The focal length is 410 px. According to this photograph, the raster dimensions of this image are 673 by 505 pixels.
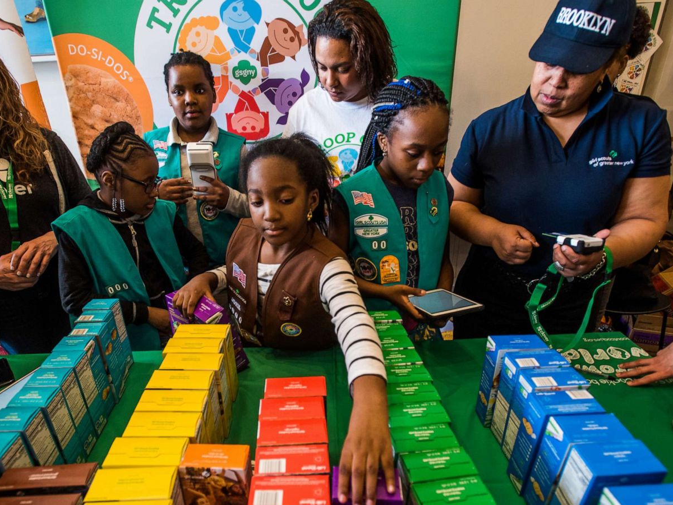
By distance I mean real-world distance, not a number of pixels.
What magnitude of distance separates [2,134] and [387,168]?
63.1 inches

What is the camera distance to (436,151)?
1.48m

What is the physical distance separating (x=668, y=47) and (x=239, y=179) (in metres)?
3.26

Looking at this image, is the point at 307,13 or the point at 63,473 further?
the point at 307,13

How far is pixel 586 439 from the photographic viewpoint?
84 cm

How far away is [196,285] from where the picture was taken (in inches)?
55.6

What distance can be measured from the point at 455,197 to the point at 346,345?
98 centimetres

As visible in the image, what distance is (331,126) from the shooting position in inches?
82.7

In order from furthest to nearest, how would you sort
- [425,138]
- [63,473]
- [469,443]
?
1. [425,138]
2. [469,443]
3. [63,473]

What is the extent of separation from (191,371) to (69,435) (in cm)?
32

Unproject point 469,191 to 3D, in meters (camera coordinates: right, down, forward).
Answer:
(0.56, -0.26, 1.81)

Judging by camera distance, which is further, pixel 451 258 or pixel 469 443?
pixel 451 258

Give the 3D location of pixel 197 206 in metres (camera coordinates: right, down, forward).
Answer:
(-0.71, -0.23, 2.04)

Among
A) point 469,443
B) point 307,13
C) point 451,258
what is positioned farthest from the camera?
point 451,258

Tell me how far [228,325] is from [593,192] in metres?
1.39

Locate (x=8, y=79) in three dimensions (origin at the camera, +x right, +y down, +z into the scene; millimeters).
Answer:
(-1389, -732, 1629)

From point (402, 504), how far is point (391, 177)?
3.62ft

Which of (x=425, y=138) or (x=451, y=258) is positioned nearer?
(x=425, y=138)

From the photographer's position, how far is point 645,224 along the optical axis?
159cm

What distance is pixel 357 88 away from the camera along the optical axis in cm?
200

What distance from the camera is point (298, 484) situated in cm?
77

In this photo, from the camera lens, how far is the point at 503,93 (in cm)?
297

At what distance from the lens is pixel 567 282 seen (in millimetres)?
1716
